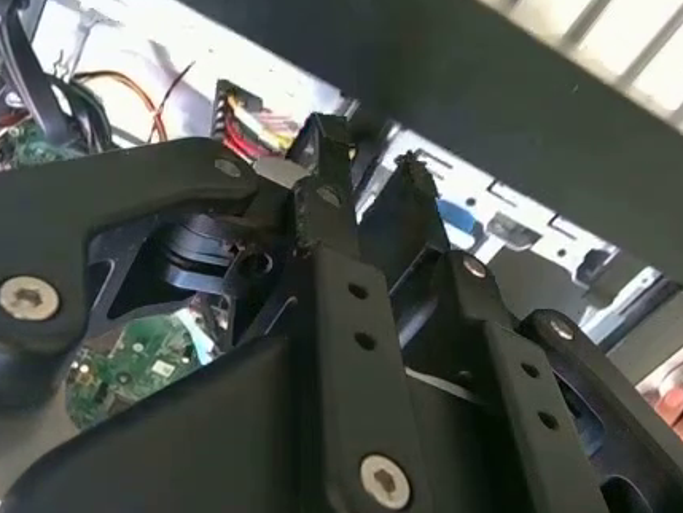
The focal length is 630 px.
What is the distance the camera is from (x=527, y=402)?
8.7cm

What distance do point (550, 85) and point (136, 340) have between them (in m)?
0.336

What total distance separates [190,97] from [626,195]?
0.239 metres

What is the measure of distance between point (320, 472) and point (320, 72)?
0.111 metres

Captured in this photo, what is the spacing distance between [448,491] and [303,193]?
0.059 m

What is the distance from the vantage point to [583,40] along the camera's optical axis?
318mm

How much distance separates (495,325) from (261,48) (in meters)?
0.089

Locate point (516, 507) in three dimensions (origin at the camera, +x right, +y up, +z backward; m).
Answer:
(0.020, -0.028, -0.074)

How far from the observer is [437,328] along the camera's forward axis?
0.115 metres

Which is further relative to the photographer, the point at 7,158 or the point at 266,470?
the point at 7,158

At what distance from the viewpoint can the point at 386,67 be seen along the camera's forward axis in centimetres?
15.1

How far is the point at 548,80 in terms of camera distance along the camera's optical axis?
152 millimetres

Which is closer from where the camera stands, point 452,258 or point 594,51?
point 452,258

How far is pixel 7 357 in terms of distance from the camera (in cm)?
6.2

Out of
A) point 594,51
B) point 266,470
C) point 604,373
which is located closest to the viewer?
point 266,470

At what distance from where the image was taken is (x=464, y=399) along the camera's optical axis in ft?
0.303

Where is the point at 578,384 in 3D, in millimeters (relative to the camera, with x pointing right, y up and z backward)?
(40, -22, -110)

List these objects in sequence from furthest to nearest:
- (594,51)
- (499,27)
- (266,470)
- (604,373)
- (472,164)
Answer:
(594,51), (472,164), (499,27), (604,373), (266,470)

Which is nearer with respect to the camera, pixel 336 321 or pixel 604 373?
pixel 336 321

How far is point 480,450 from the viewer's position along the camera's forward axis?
0.085 metres

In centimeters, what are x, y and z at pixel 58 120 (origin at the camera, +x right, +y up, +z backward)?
(-9.9, 4.8, -21.4)

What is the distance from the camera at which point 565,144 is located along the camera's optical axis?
0.162m

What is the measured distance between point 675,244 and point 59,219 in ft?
0.542
